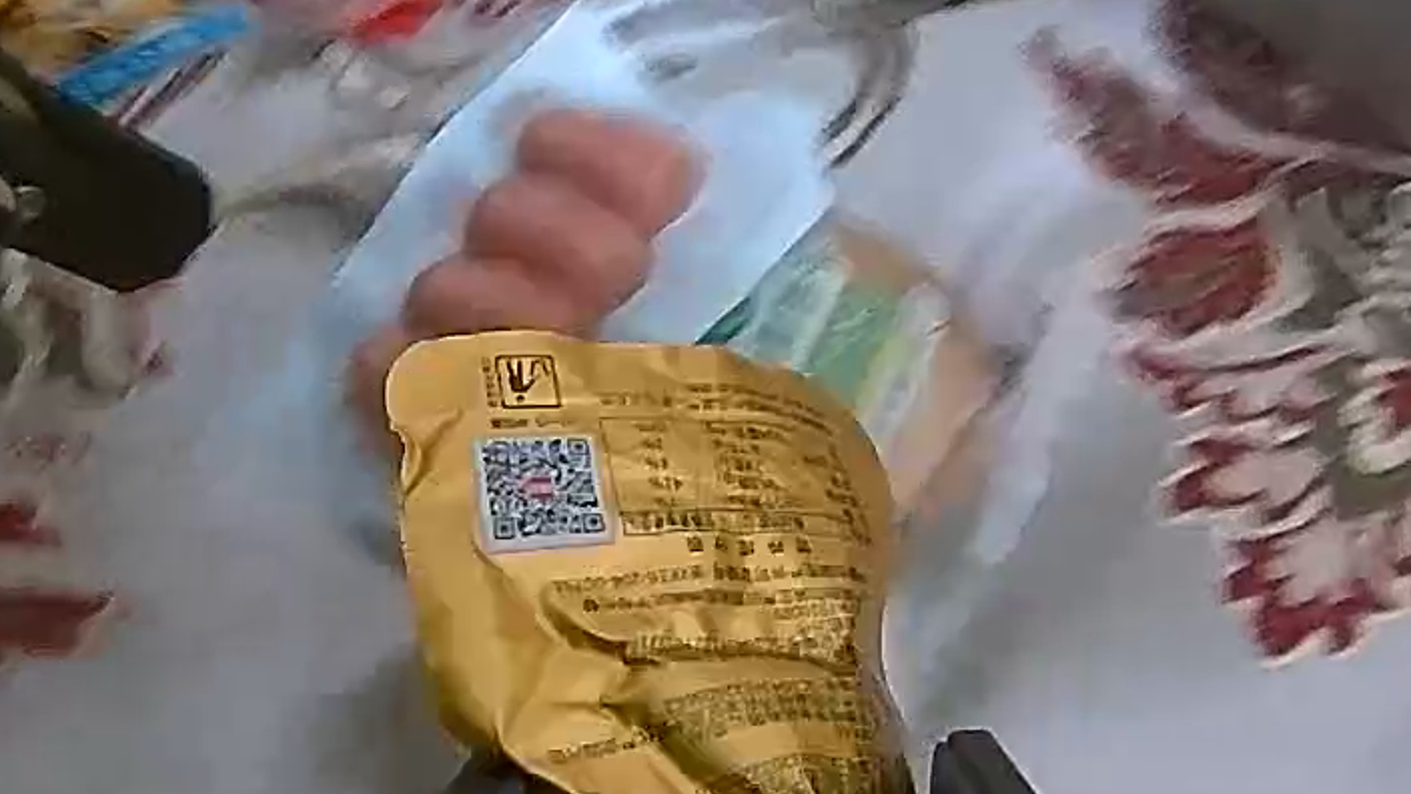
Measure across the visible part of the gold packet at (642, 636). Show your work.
Real size ≈ 4.4 cm
Opposite edges: (425, 657), (880, 613)
Size in pixels = √((880 - 425)² + (657 - 613)²) = 457 px
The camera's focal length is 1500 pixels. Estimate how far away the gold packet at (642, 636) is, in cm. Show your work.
Distance = focal length · real size / size in pixels = 1500 · 4.4 / 457 = 14.4 cm
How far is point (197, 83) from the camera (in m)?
0.253
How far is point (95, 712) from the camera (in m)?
0.167
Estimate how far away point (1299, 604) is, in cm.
21.1
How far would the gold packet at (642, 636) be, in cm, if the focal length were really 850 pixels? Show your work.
Distance = focal length · real size / size in pixels = 850 · 4.4 / 457 = 8.2 cm
